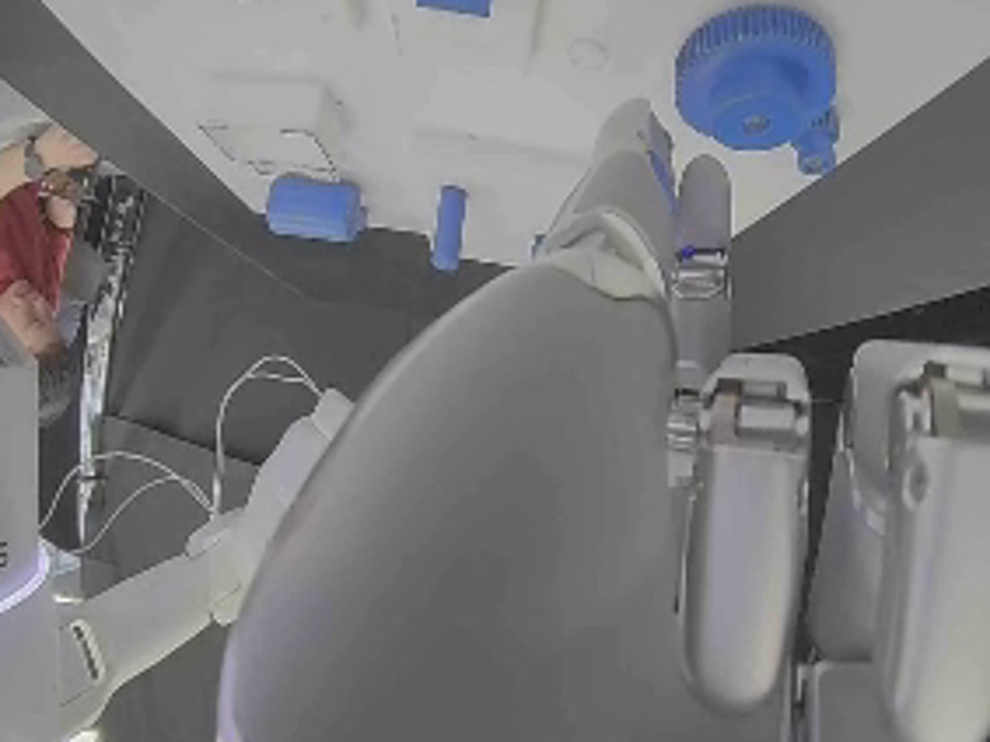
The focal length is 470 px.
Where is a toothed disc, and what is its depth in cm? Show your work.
Position in the image: (753, 78)
Endpoints: (755, 8), (755, 148)
Apparent size = 148 - 8 = 140 px
True size ~ 4.5 cm
Depth = focal length * true size / apparent size = 470 * 4.5 / 140 = 15.1 cm
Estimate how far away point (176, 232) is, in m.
1.18
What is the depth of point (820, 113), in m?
0.16
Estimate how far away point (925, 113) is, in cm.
15.7
